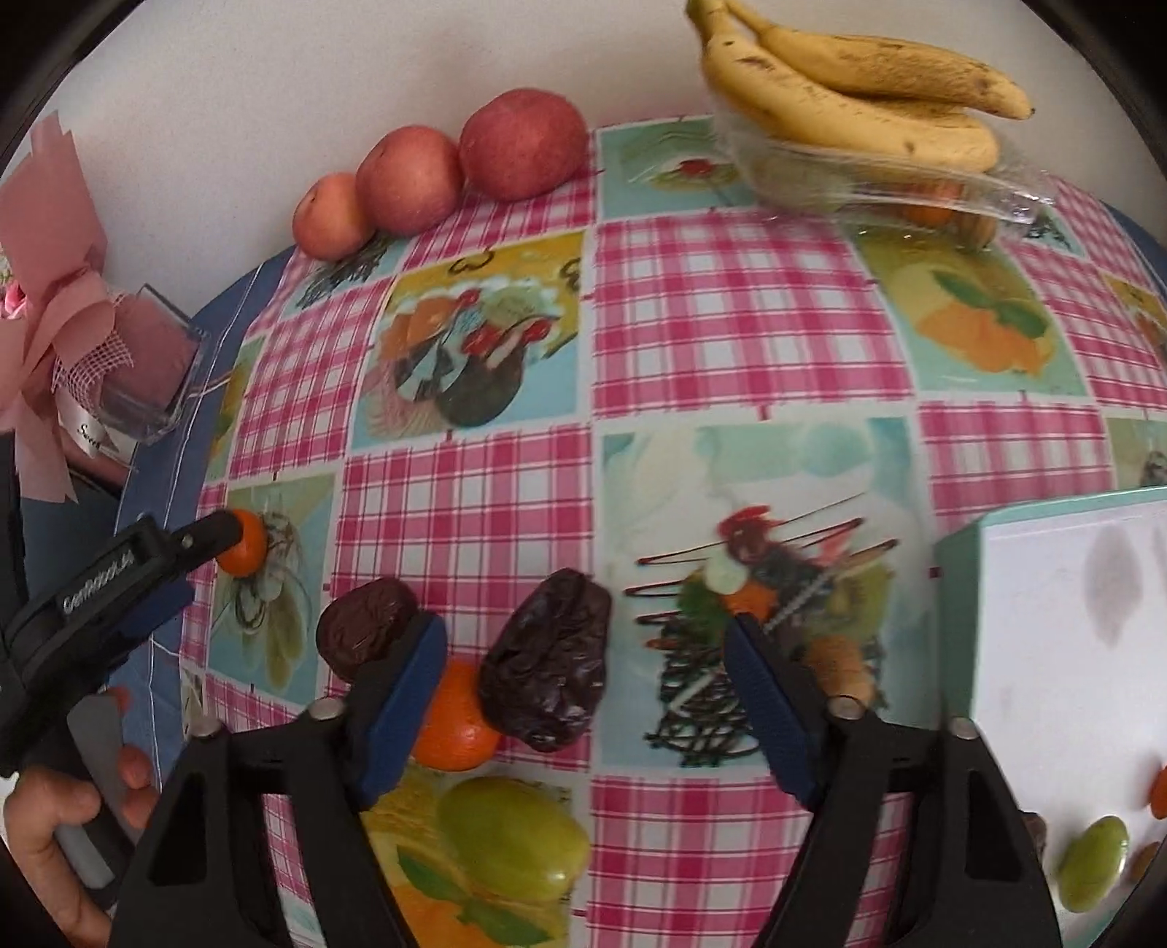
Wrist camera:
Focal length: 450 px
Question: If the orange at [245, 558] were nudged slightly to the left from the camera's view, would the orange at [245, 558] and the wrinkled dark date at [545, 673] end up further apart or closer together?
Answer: further apart

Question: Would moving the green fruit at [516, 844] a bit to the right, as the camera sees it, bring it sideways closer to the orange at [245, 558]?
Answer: no

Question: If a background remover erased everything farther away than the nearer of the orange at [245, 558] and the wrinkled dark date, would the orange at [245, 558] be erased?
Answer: yes

